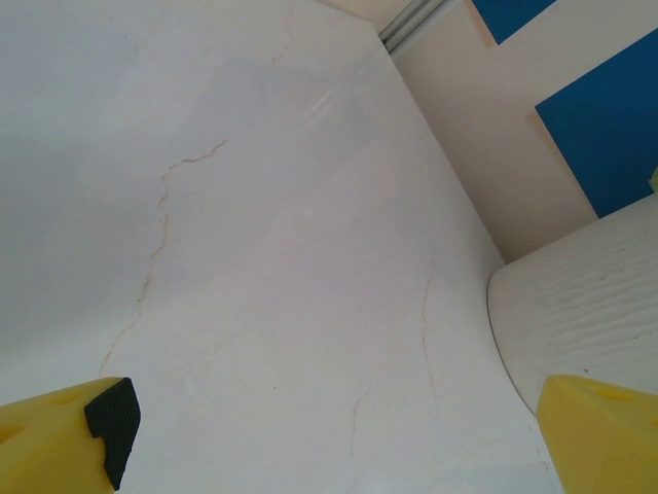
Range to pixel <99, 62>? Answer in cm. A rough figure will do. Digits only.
26

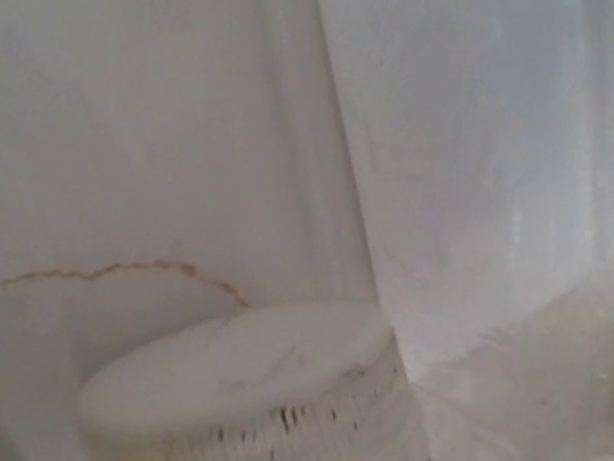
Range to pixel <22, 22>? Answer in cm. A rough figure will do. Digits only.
8

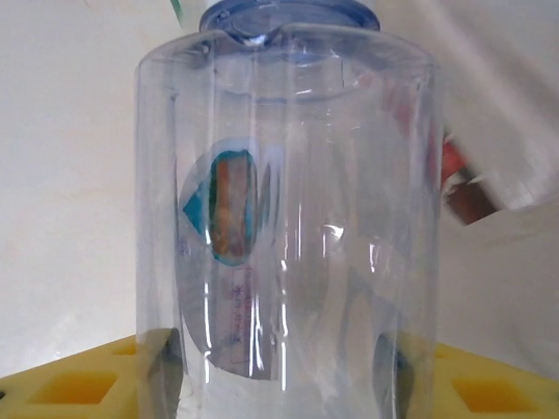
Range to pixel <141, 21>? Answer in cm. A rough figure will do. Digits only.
19

